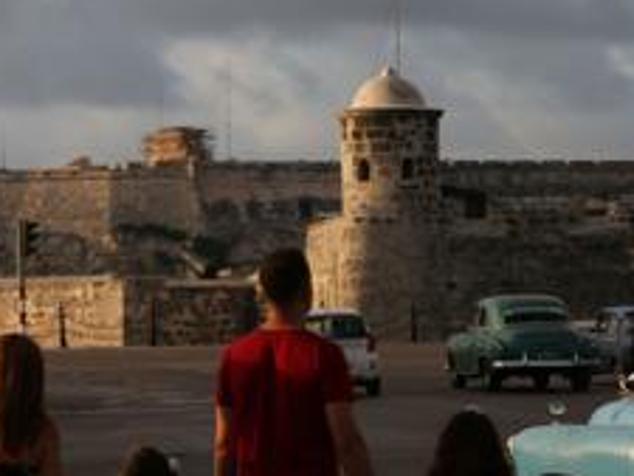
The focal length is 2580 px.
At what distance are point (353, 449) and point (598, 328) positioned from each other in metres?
37.4

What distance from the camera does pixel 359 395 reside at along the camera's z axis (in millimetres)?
41599

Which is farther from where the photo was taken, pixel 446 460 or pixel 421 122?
pixel 421 122

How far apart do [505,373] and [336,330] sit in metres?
2.84

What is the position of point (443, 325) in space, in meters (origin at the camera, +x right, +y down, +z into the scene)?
(3.85, 2.65, 78.43)

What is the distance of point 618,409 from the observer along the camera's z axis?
1598cm

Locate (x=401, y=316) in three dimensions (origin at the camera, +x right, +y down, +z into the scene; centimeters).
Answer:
(254, 238, 7772)

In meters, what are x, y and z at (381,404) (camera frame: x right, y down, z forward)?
(0.95, 2.44, 37.89)

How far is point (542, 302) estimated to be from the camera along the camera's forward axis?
42.6m

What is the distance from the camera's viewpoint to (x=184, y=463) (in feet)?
85.0

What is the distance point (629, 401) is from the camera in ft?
52.8

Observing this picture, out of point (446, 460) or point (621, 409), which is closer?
point (446, 460)

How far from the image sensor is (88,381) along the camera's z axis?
48.7 metres

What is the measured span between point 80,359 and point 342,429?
5528 centimetres

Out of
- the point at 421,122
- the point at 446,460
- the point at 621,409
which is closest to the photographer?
the point at 446,460

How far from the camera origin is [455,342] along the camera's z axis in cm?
4353

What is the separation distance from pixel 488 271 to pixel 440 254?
256 cm

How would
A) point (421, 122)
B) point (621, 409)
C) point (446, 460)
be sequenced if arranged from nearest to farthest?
point (446, 460), point (621, 409), point (421, 122)

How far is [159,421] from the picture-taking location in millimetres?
34075

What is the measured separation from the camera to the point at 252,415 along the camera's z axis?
29.1ft

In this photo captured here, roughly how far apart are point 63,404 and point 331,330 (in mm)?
4509

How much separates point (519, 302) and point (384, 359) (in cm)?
1835

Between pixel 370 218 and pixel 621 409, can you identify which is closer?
pixel 621 409
